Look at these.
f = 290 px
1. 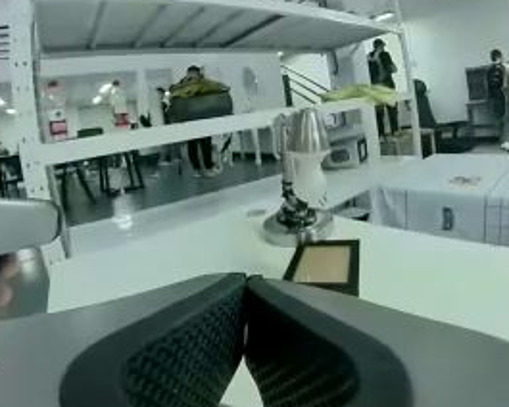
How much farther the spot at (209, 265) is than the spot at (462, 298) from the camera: 21 centimetres.
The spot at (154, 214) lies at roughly 129 centimetres from the camera.
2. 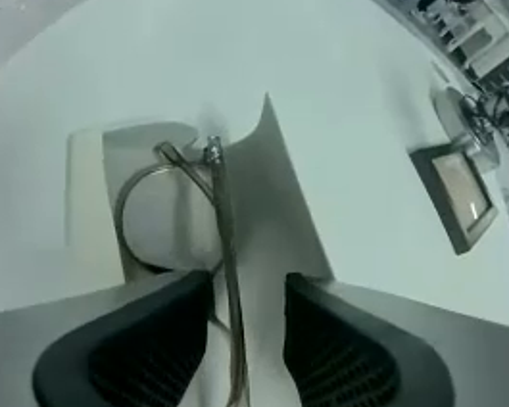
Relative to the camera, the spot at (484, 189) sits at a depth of 33 centimetres.
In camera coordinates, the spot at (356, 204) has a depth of 22 centimetres.
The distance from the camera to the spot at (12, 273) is 11 centimetres.
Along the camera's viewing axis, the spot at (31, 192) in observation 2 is 12 centimetres out.
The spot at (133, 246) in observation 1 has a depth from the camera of 67 centimetres.
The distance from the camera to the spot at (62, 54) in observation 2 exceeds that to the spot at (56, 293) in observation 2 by 3 centimetres.
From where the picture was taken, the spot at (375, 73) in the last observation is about 32 centimetres away.
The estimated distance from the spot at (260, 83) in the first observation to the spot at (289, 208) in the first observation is 370 centimetres.
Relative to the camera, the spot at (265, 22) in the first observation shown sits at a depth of 110 centimetres.
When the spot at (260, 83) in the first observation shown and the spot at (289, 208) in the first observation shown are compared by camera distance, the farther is the spot at (260, 83) in the first observation shown.
